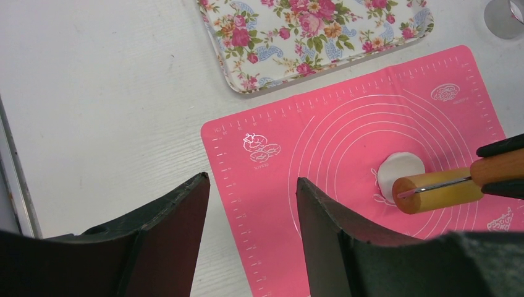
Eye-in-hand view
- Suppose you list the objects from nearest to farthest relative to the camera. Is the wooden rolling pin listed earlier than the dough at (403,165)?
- yes
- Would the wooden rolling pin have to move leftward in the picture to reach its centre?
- yes
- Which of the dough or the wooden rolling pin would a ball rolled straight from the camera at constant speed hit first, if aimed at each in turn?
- the wooden rolling pin
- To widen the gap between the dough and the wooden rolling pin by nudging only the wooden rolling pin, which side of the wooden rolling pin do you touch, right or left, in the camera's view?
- left
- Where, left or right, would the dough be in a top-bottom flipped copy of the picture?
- right
